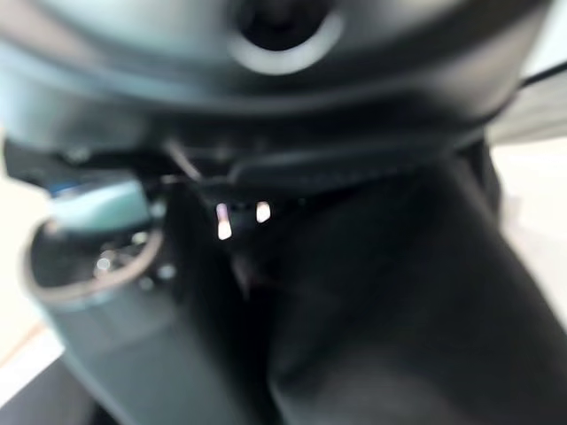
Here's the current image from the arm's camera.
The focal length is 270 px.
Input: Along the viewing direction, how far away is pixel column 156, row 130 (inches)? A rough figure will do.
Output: 2 in
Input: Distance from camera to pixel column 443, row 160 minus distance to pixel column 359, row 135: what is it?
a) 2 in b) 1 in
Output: b
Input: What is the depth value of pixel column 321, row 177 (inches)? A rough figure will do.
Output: 3 in
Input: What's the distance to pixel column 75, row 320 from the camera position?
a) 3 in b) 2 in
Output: b
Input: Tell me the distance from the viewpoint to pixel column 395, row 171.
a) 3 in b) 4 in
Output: a
